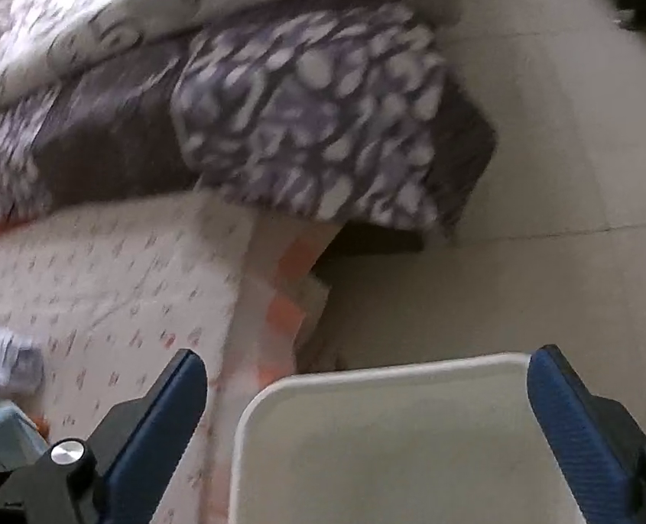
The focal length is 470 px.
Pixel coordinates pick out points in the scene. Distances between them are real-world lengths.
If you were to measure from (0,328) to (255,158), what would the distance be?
370 millimetres

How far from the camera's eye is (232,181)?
510 millimetres

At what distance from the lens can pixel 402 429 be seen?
14.52 inches

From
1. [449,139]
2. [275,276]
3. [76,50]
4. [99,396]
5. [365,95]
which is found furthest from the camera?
[76,50]

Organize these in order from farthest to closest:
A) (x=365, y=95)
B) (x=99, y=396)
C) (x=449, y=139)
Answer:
(x=449, y=139) → (x=365, y=95) → (x=99, y=396)

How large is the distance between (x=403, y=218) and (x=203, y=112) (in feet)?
0.763

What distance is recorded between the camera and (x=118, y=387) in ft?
1.202

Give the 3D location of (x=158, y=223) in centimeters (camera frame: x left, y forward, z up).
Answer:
(17.5, 47.8, 3.9)

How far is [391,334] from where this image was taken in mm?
615

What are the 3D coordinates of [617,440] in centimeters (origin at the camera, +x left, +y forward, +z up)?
(-5.6, 7.4, -3.6)

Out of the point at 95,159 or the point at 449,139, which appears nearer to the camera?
the point at 449,139

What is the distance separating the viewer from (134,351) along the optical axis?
0.382m

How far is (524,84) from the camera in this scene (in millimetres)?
823

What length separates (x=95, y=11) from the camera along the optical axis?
57.5 cm

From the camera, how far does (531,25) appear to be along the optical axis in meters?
0.938

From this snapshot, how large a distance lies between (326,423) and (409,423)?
0.218ft

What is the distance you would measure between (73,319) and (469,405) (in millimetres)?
378

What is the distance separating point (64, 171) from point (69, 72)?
0.641 ft

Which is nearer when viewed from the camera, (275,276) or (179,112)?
(179,112)

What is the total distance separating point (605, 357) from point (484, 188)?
33.0 cm

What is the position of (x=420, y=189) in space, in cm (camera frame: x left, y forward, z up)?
(-9.5, 44.9, 7.1)

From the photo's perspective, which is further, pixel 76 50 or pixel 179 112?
pixel 76 50

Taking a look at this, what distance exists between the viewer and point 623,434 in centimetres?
7.6
